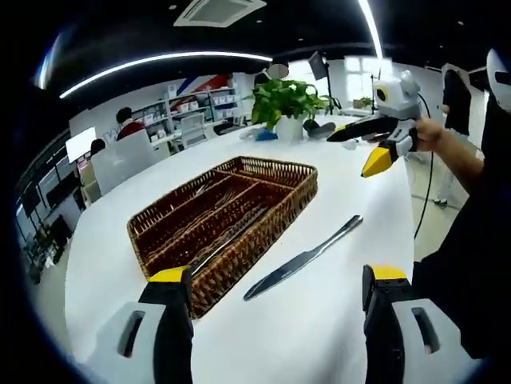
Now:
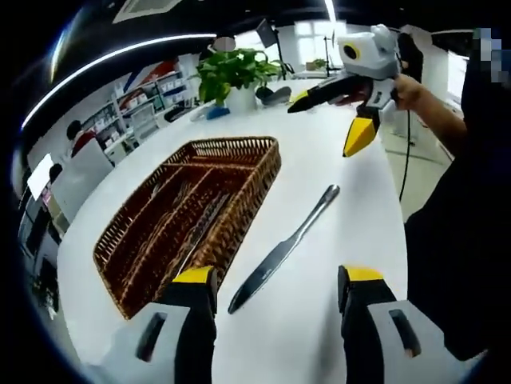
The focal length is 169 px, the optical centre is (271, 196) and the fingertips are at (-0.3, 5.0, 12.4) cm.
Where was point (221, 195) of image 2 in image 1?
[260, 207]
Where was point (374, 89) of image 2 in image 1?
[397, 127]
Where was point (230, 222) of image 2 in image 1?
[266, 225]
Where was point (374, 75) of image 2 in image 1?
[399, 116]
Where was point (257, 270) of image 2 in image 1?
[279, 269]
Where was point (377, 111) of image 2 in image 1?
[394, 144]
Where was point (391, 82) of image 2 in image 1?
[412, 122]
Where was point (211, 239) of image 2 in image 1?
[245, 238]
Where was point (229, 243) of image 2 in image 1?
[261, 243]
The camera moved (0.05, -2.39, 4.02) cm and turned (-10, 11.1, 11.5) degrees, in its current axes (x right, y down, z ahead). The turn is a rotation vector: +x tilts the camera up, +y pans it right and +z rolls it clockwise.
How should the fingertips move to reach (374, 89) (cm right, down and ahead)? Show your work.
Match in image 1: (397, 127)
Lens distortion: too large to triangulate
Depth ≈ 15.1 cm
Right of the camera ≈ 13.0 cm
Down from the camera ≈ -13.6 cm
Offset = (right, down, depth) − fingertips = (13.0, -13.6, 15.1) − (-0.3, 5.0, 12.4) = (13.3, -18.6, 2.7) cm
Between the fingers? no
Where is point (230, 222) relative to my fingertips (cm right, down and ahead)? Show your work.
Match in image 1: (266, 225)
Lens distortion: small
Corrected for the turn = (266, 225) rotated by (10, -11.1, -11.5) degrees = (236, 199)
Shift in y = 199 − 222 = -23 px
Pixels from centre = 199 − 196 = 3 px
Depth = (focal length × move down − pixels from centre × move ahead) ÷ shift = (169 × (-2.39) − 3 × 4.02) ÷ (-23) = (-403.91 − 12.06) ÷ (-23) = -415.97 ÷ (-23) = 18.1 cm
Right of the camera ≈ -4.6 cm
Down from the camera ≈ 2.9 cm
Offset = (right, down, depth) − fingertips = (-4.6, 2.9, 18.1) − (-0.3, 5.0, 12.4) = (-4.3, -2.1, 5.7) cm
Between the fingers? no
